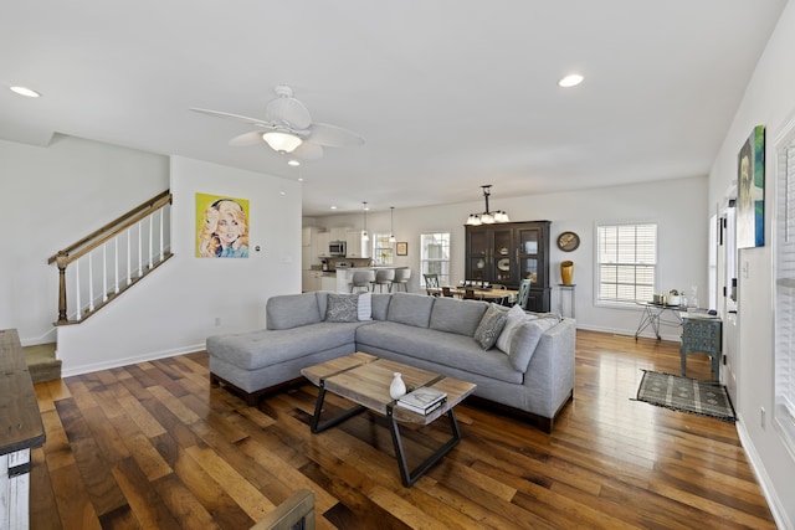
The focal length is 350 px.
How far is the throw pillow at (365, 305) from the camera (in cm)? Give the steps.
Endpoints: (364, 292), (364, 321)
Real size ~ 37.3 cm
Size in the image = 321 - 292 = 29 px
Distance = focal length * real size / size in the image = 350 * 37.3 / 29 = 450.2 cm
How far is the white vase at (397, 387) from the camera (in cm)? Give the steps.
Endpoints: (397, 372), (397, 400)
Real size ~ 17.8 cm
Size in the image = 400 - 372 = 28 px
Distance = focal length * real size / size in the image = 350 * 17.8 / 28 = 222.5 cm
